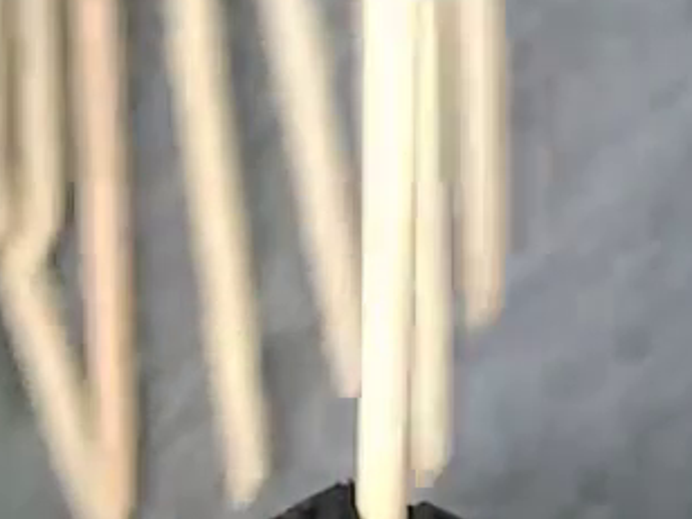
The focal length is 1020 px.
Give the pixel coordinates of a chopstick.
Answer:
(392, 228)

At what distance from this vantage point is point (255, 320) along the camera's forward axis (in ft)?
0.586

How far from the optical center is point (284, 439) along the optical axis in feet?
0.599

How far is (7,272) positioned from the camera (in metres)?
0.171

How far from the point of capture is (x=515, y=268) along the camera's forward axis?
185 mm

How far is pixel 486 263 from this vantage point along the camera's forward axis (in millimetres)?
184

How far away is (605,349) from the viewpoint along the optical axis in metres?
0.191

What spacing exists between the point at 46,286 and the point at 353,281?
0.051 metres

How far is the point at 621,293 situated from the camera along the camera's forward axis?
0.621ft

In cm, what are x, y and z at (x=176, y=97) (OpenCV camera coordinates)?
(-2.7, -2.6, 17.1)

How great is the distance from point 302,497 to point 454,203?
0.060m

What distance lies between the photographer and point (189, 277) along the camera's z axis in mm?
176

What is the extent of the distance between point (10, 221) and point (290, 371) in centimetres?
5.2

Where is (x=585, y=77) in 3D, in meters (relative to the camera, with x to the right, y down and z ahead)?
(0.042, -0.032, 0.182)

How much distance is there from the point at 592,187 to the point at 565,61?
0.023 metres
